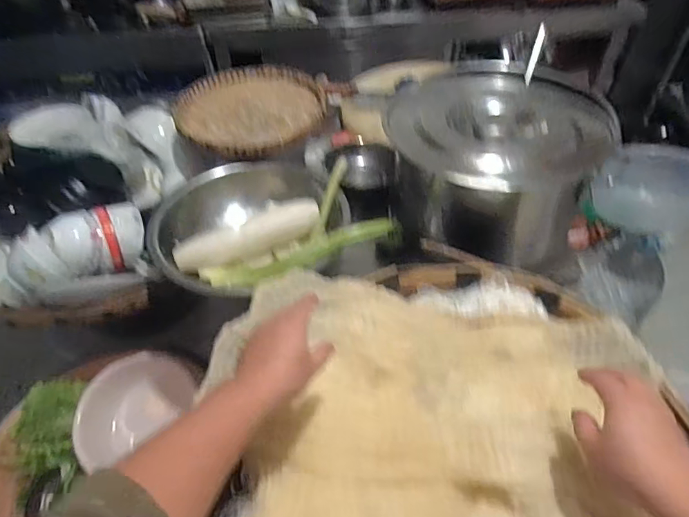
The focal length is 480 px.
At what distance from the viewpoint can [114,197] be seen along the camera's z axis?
36.64 inches

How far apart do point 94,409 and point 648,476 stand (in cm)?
86.9

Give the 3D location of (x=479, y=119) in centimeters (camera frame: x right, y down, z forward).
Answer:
(20.9, -21.6, 75.1)

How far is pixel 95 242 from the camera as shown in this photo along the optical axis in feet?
2.553

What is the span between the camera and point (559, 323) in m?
0.645

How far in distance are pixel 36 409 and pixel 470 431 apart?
793 mm

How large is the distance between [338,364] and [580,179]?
44.1cm

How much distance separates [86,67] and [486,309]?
1550 mm

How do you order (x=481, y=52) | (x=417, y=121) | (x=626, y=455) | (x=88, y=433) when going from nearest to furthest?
1. (x=626, y=455)
2. (x=417, y=121)
3. (x=88, y=433)
4. (x=481, y=52)

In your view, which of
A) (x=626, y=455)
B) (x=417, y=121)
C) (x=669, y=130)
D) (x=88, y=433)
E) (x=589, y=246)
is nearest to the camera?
(x=626, y=455)

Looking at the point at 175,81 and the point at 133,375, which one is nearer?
the point at 133,375

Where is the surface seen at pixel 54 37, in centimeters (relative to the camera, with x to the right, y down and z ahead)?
(-94.8, -72.0, 153.9)

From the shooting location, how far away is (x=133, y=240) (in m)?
0.822

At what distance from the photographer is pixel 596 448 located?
1.325ft

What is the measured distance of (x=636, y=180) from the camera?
3.557 ft

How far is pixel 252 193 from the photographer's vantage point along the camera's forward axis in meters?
0.776

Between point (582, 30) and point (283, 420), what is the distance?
1.742m

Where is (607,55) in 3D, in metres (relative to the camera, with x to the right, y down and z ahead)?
(0.928, -0.716, 1.722)

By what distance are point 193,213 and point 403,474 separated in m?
0.489

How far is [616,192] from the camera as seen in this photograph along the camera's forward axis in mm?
1106

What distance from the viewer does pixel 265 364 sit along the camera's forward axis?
0.431 metres

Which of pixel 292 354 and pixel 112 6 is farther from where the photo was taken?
pixel 112 6

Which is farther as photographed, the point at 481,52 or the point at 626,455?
the point at 481,52
